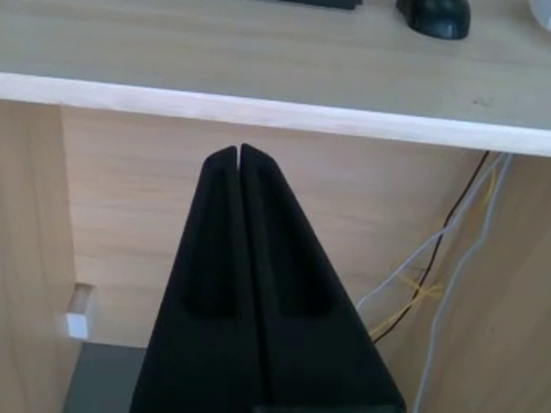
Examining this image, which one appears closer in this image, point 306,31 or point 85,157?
point 306,31

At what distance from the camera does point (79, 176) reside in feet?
2.800

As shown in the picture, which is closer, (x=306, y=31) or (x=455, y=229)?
(x=306, y=31)

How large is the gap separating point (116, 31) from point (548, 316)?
2.249 ft

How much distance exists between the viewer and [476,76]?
0.389 metres

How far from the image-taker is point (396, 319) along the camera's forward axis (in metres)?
1.172

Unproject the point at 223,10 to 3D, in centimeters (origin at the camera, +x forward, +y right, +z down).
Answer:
(42.2, -4.4, -16.3)

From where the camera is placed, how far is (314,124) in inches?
12.69

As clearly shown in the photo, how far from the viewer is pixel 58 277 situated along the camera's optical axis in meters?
0.871

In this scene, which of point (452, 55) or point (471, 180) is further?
point (471, 180)

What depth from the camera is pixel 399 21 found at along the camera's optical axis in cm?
46.0

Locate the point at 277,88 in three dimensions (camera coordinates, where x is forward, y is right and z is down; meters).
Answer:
(0.328, 0.000, -0.074)

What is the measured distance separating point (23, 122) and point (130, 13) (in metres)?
0.318

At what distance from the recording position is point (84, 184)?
0.864 meters

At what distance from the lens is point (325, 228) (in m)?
0.988

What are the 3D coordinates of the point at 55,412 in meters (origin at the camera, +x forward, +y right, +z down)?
(0.958, -0.425, 0.398)

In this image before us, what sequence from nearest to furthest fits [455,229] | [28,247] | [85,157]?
[28,247]
[85,157]
[455,229]

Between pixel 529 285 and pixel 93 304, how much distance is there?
30.35 inches

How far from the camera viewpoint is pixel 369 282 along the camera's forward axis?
1.098m

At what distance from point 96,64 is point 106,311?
86.3 cm

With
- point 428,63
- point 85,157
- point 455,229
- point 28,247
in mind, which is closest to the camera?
point 428,63

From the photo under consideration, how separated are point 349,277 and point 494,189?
33.7 centimetres

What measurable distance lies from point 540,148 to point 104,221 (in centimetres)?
75.0
